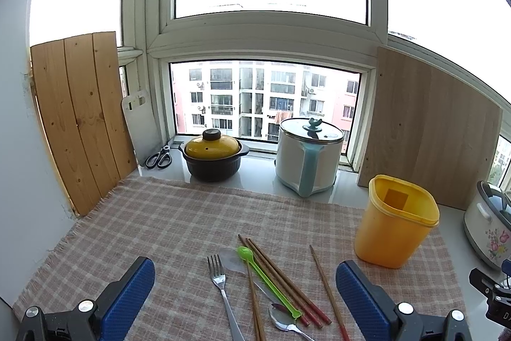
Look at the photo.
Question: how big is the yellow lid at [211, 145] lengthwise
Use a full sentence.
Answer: Judging from the image, the yellow lid at [211, 145] is about 14.2 cm long.

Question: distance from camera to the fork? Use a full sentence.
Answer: The estimated depth of the fork from the camera is 36.4 cm.

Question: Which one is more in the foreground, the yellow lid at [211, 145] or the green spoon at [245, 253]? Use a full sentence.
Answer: Of the yellow lid at [211, 145] and the green spoon at [245, 253], nearest the camera position is the green spoon.

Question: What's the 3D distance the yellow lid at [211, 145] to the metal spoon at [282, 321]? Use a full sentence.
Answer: A string stretched from the yellow lid at [211, 145] to the metal spoon at [282, 321] would measure 43.7 cm.

